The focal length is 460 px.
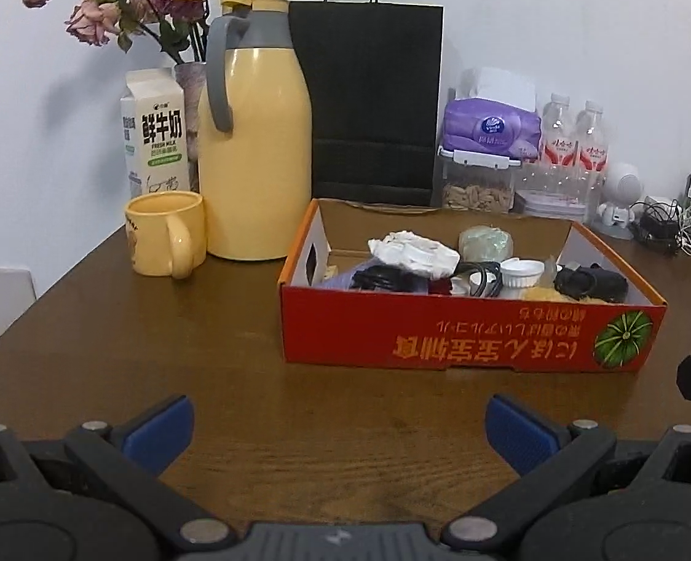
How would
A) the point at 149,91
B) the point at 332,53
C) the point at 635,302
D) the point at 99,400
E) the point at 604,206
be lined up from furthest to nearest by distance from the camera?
the point at 604,206
the point at 332,53
the point at 149,91
the point at 635,302
the point at 99,400

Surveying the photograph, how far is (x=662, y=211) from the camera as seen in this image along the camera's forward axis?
68.9 centimetres

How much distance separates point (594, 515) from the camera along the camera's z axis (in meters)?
0.057

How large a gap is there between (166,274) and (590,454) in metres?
0.494

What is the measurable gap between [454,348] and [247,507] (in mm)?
198

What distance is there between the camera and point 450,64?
0.676 meters

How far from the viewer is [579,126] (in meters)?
0.691

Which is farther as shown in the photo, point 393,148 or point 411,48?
point 393,148

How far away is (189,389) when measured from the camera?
0.333m

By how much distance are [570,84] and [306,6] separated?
0.461 m

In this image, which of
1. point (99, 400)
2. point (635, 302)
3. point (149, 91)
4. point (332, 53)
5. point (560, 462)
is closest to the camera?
point (560, 462)

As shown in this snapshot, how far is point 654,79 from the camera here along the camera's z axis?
0.653m

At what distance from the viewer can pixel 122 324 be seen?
41.1 cm

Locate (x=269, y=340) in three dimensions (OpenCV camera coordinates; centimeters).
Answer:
(-6.7, 5.3, 40.0)

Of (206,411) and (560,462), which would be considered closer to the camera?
(560,462)

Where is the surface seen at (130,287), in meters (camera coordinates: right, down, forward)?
(-0.241, 0.008, 0.477)

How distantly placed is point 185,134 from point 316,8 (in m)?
0.255

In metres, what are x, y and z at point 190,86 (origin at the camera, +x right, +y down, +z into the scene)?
(-0.214, -0.270, 0.573)

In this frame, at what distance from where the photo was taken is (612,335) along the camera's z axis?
341 millimetres

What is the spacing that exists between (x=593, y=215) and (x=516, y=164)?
272 mm

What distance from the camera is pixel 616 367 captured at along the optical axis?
1.172 feet

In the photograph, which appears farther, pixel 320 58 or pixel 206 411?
pixel 320 58

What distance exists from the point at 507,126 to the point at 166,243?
461 millimetres
